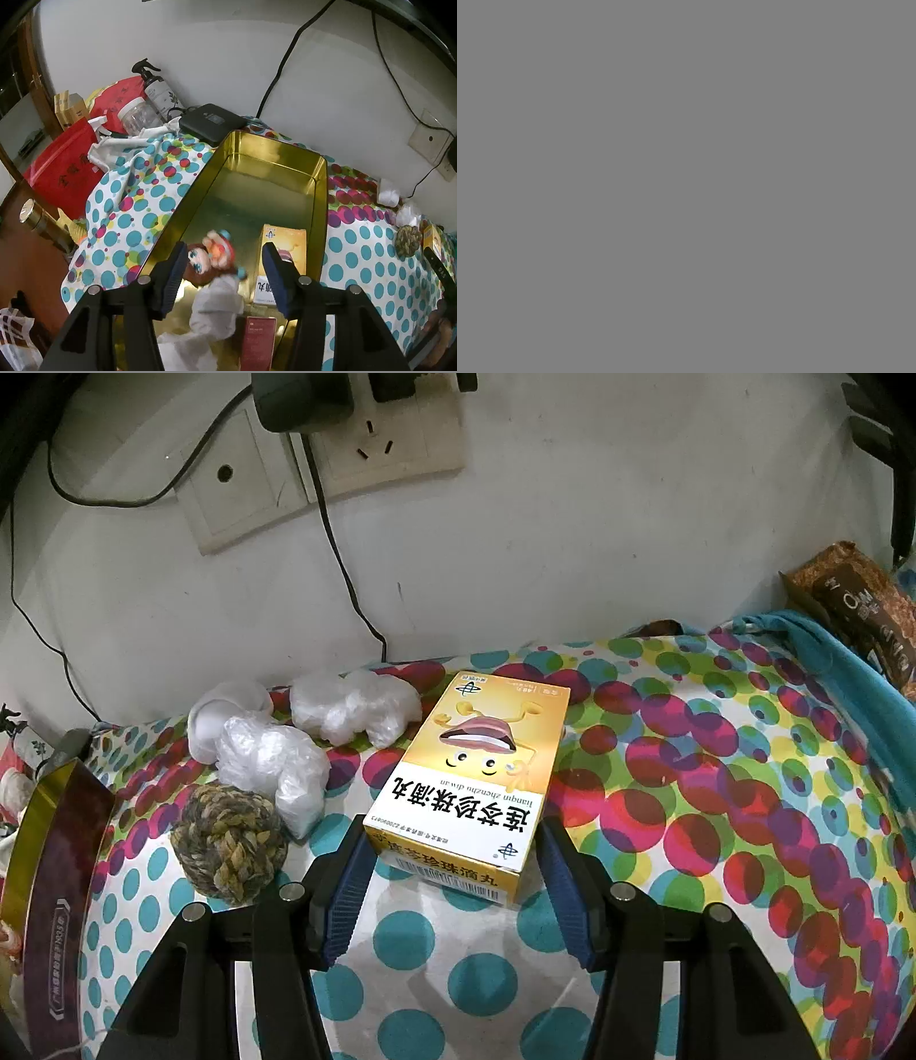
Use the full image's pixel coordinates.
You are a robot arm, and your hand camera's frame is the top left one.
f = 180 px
Tell me how far it is between the spray bottle seen at (158, 90) and the dark red box seen at (257, 342). Give it in m. Answer in JSON.
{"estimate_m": 0.467}
Along the viewing direction, how far away is the small doll seen at (207, 260)? Give it in m. Answer in JSON.
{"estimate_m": 0.156}
I'm trying to figure out if the gold tin seen at (321, 182) or the dark red box seen at (257, 342) is closer to the camera. Which? Answer in JSON.
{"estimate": "dark red box"}
From the camera's point of view, how much farther is the spray bottle seen at (158, 90) than the dotted cloth seen at (130, 200)? Give it in m. Answer in JSON.
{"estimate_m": 0.101}
Depth check: which is nearer the camera, the point at (333, 233) or the yellow box seen at (286, 238)? Answer in JSON.
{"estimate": "yellow box seen at (286, 238)"}
i need the depth for the point at (95, 190)
Give it in m. Answer in JSON.
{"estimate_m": 0.256}
